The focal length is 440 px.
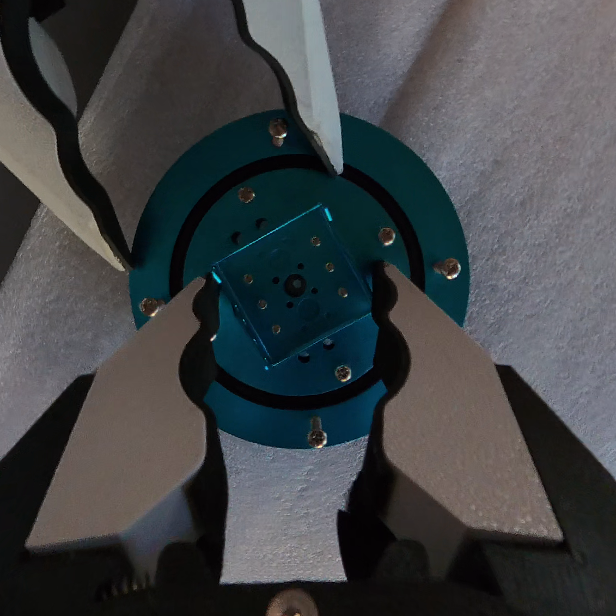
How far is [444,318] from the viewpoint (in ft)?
0.361

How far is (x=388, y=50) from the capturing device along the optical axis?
0.172 meters

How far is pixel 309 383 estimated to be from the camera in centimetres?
15.8

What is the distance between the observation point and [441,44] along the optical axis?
6.74 inches

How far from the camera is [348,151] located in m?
0.150

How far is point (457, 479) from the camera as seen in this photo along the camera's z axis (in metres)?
0.070

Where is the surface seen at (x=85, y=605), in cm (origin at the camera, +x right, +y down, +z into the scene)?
(-2.8, 3.7, 5.3)

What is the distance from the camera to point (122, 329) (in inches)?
7.30

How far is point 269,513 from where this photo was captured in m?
0.193

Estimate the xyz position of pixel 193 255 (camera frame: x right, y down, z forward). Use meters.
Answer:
(-0.041, -0.018, 0.154)

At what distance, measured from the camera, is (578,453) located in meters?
0.075
